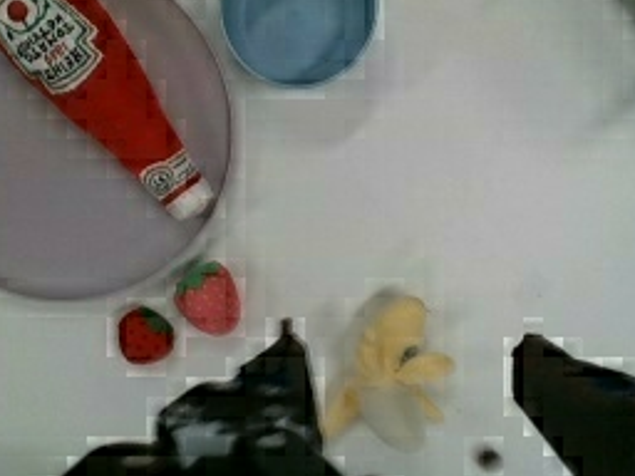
Compute the depth of the plush toy at column 388, row 370 in camera coordinates. Report lengths in millimetres. Return JSON.
Answer: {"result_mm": 578}
The point at column 410, row 221 — depth, in millimetres? Return JSON.
Answer: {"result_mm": 584}
Could you estimate how far the point at column 353, row 110 is from the camera, in millimetres? Return JSON.
Answer: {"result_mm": 582}
Where along the depth axis is the point at column 346, row 221, counting from the camera, in millimetres? Return JSON.
Answer: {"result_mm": 580}
Is it the point at column 150, row 469 or the point at column 479, row 283 that's closer to the camera? Return JSON.
Answer: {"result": "point at column 150, row 469"}
What's the range from the camera to the point at column 331, row 283, in millimetres? Return JSON.
Answer: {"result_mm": 578}
What is the depth value of the point at column 338, row 432, in millimetres? Return JSON.
Answer: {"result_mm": 578}
Quick check: how far is the plush toy at column 388, row 370 from the point at column 479, row 283, in millimetres? Return JSON.
Answer: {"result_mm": 96}
